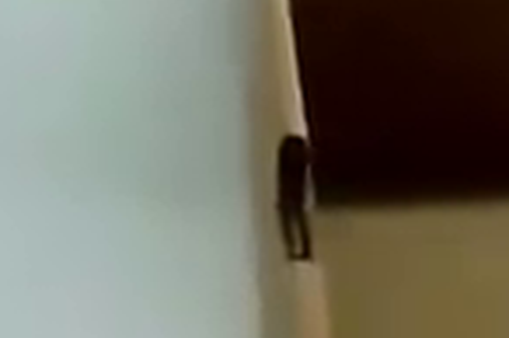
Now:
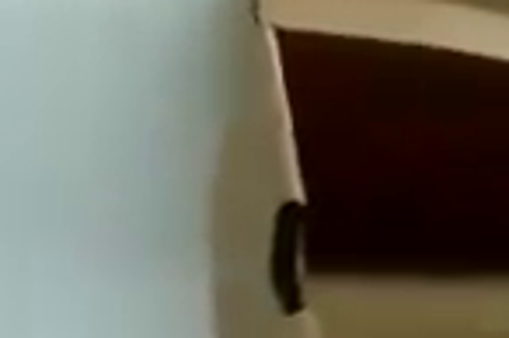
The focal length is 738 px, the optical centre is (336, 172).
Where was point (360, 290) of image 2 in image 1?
[398, 220]
